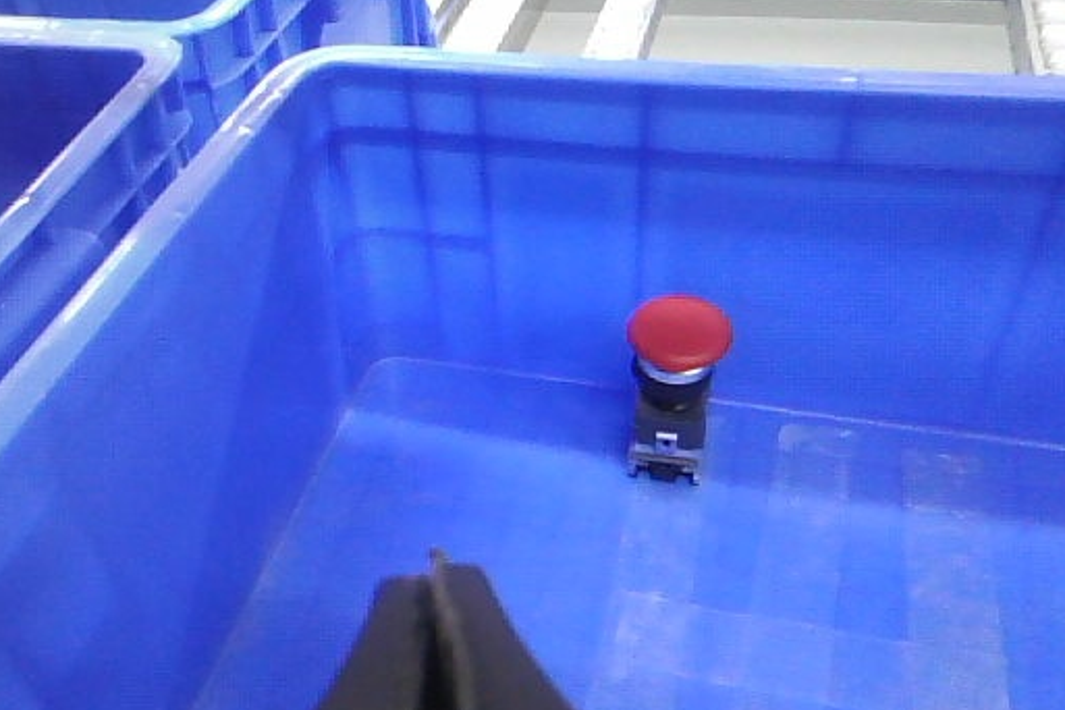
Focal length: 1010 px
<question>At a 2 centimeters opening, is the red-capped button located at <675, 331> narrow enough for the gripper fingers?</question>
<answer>Nope</answer>
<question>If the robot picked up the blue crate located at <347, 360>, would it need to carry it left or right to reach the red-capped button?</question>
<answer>Right</answer>
